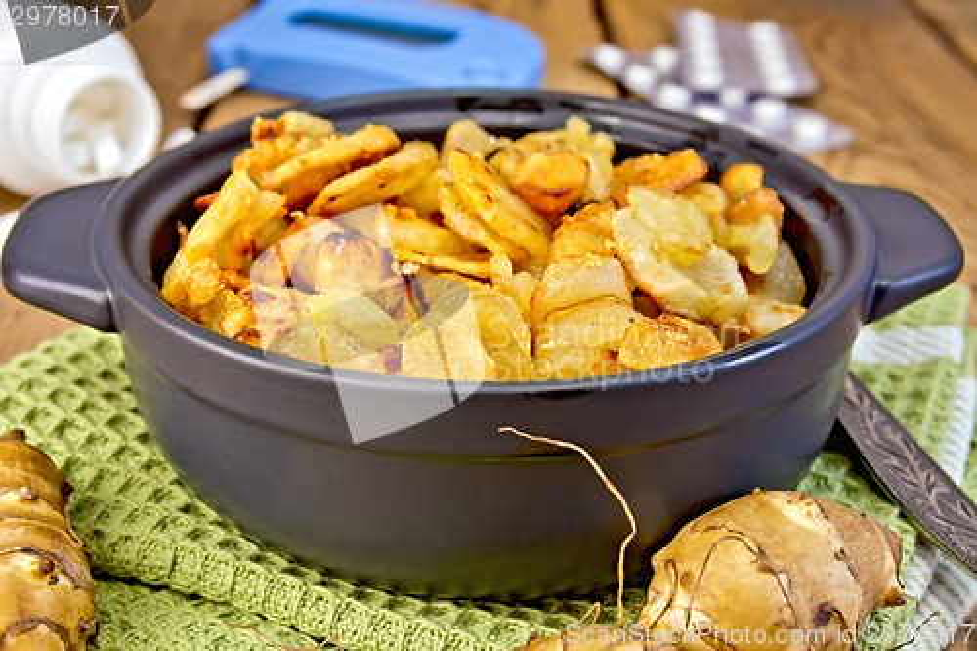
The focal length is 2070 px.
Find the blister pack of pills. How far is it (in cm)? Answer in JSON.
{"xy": [731, 83], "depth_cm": 82.8}
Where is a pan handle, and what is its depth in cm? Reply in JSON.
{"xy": [907, 249], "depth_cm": 52.1}
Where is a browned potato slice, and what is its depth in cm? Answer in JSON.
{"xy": [331, 159], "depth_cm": 51.8}
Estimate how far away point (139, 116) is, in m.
0.742
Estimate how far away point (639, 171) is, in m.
0.539
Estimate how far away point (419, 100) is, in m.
0.578
